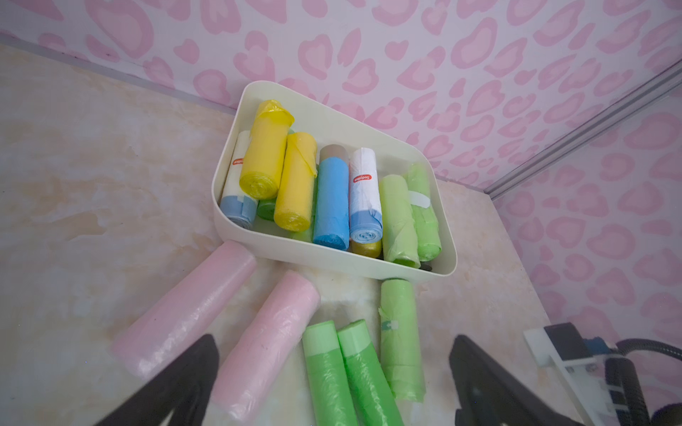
Vertical direction of the blue roll at pixel [332, 231] from the yellow roll at pixel [264, 158] in the frame: down
Shifting the yellow roll at pixel [264, 158] onto where the storage box at pixel [332, 127] is means going, along the camera's axes, 8.1 centimeters to the right, 8.5 centimeters up and 15.3 centimeters forward.
In terms of distance from the viewer, the blue roll at pixel [332, 231] is, compared with the storage box at pixel [332, 127], closer.
